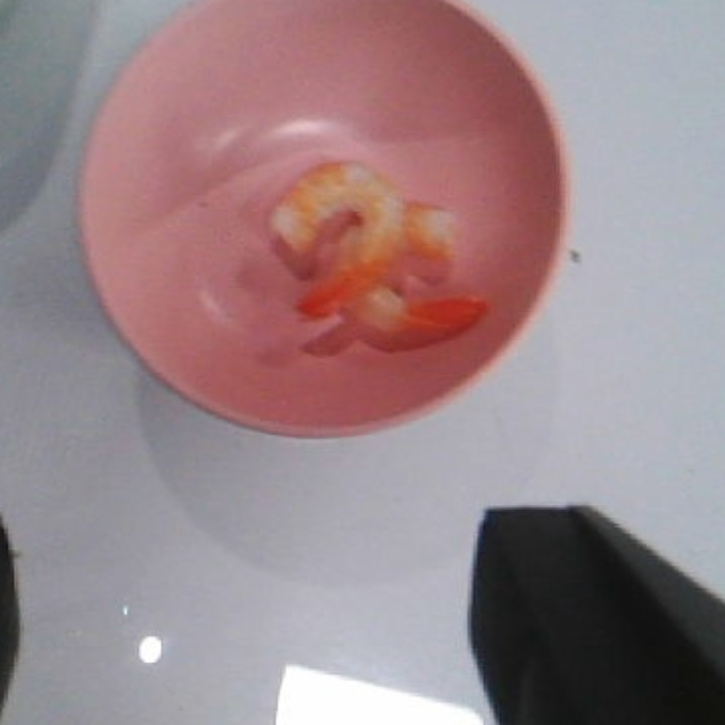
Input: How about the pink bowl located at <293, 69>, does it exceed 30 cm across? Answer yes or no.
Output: No.
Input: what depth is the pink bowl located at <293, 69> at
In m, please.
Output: Approximately 0.311 m.
